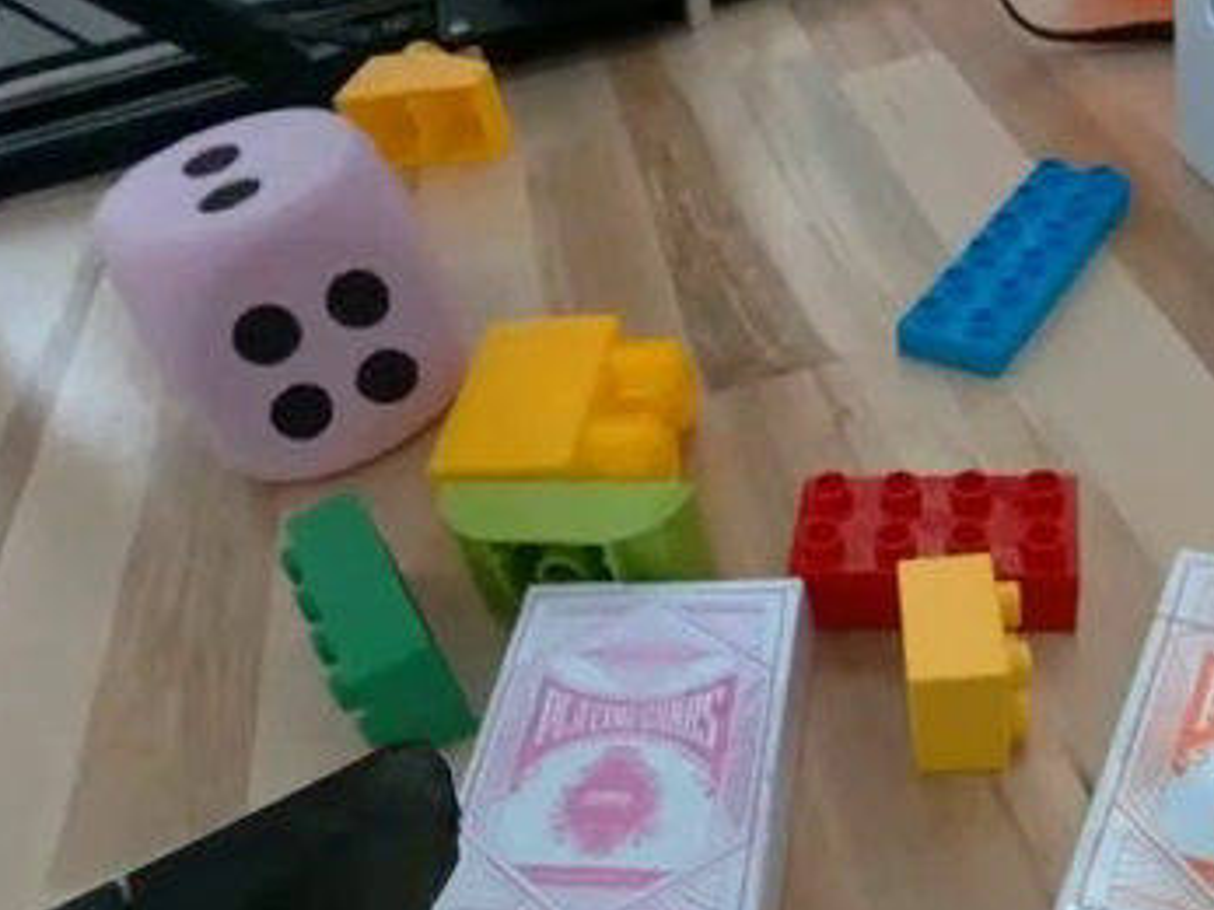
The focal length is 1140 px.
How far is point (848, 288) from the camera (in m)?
0.360
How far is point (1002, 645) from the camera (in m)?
0.217
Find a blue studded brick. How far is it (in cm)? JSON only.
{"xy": [1016, 264], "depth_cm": 33.4}
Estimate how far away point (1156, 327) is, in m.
0.322
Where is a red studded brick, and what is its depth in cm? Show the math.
Pixel: (932, 537)
Edge pixels: (788, 551), (1079, 551)
Span in pixels = 1079 - 788 = 291 px
Physical span ≈ 6.4 cm
Depth = focal length × physical span / span in pixels = 1140 × 6.4 / 291 = 25.1 cm
